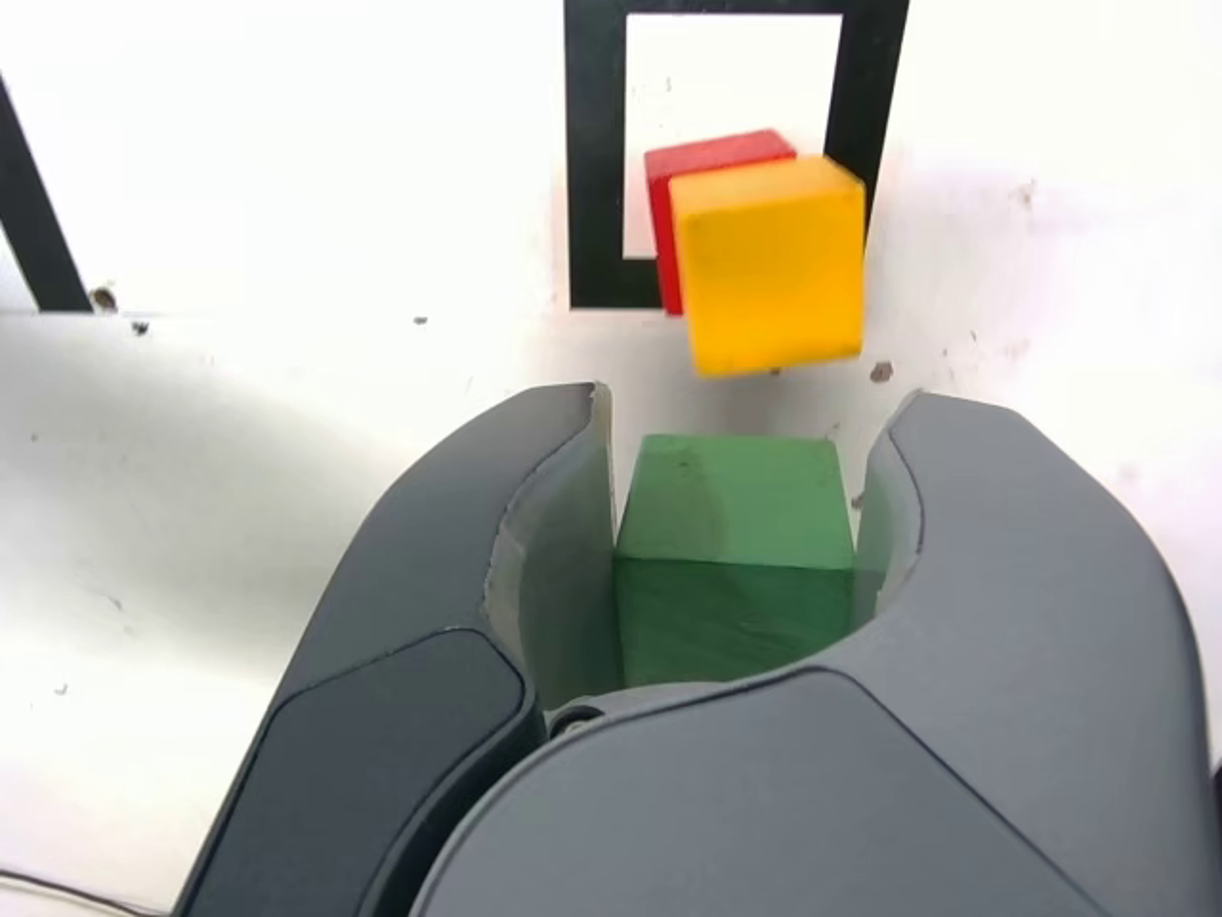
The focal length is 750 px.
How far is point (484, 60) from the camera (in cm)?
21.8
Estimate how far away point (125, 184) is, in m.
0.239
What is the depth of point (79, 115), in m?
0.229
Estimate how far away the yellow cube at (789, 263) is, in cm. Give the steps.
Real size ≈ 4.0 cm
Edges: (680, 277), (861, 254)
Size in the image = sqrt((861 - 680)^2 + (277 - 254)^2) = 182 px
Depth = focal length * real size / size in the image = 750 * 4.0 / 182 = 16.5 cm
